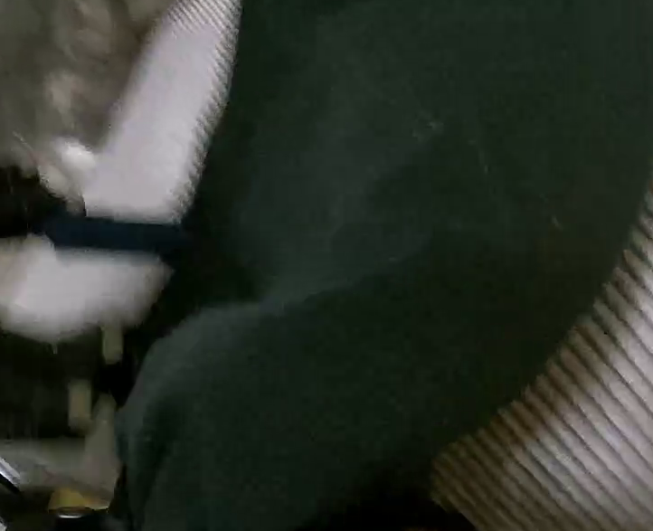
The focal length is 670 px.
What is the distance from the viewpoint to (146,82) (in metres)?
0.493

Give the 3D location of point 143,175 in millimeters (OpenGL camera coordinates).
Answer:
(-117, 59, -423)

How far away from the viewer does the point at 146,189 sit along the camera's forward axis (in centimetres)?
40.8

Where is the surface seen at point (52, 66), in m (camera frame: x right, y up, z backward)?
(-0.197, 0.152, -0.455)

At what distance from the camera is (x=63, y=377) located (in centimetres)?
20.3

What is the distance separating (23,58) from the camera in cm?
45.1

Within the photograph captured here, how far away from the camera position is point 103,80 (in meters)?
0.468

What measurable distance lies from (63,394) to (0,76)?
0.347 m

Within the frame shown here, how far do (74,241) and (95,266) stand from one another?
159 millimetres

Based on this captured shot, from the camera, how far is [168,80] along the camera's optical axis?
0.463 metres

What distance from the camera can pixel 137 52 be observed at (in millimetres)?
486

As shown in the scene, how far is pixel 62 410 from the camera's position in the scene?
20.1 centimetres

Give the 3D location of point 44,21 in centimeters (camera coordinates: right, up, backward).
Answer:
(-20.4, 19.1, -45.5)

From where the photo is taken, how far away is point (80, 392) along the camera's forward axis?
20.6 cm
